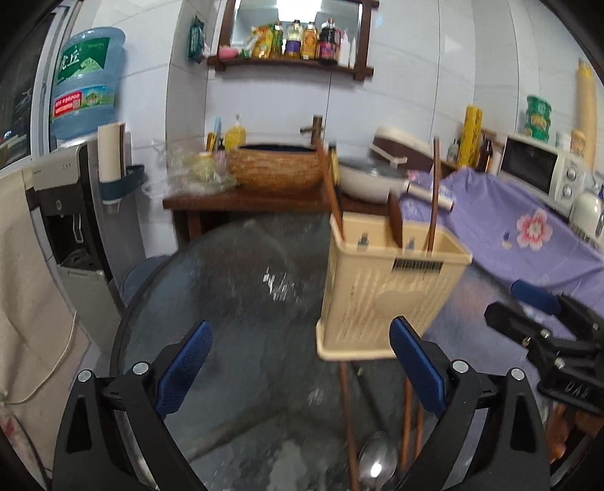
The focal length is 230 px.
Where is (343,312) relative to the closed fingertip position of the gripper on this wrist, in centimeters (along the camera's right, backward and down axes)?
(4.1, -8.6, 2.1)

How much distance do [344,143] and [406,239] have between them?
0.97 meters

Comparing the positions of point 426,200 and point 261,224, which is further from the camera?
point 426,200

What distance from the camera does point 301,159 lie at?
27.01 inches

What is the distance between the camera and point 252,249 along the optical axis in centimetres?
46.2

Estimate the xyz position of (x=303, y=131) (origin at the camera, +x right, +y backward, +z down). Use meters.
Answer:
(0.007, -0.883, -0.517)

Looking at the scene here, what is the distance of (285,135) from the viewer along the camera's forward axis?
1.01 m

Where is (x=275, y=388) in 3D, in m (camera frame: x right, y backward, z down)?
(-0.028, -0.222, 0.146)

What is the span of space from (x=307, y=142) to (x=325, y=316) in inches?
39.25

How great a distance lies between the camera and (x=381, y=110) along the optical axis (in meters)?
0.96

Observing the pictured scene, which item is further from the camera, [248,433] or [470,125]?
[470,125]

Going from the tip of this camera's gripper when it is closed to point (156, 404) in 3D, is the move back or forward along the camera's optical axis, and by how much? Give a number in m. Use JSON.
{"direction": "back", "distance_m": 0.079}

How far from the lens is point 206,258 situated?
0.42 metres

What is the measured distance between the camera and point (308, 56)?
2.424 ft

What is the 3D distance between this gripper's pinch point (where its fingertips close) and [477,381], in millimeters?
99

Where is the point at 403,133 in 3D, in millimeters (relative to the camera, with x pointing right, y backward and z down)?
(453, -855, -536)

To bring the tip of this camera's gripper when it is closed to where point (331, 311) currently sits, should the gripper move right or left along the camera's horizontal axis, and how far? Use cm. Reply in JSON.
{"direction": "right", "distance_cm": 2.9}

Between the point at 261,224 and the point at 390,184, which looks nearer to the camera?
the point at 261,224

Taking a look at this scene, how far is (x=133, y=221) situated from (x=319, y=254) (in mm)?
742

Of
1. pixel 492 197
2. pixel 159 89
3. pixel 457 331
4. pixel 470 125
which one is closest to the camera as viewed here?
pixel 457 331

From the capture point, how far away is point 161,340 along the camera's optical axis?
0.25m

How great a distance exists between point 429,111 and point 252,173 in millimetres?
1025

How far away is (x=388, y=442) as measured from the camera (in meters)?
0.17

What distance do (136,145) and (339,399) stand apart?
36.28 inches

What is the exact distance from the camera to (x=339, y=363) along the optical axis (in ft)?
0.84

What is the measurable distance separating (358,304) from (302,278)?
0.20 metres

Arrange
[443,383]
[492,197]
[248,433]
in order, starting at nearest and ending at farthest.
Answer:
[443,383] → [248,433] → [492,197]
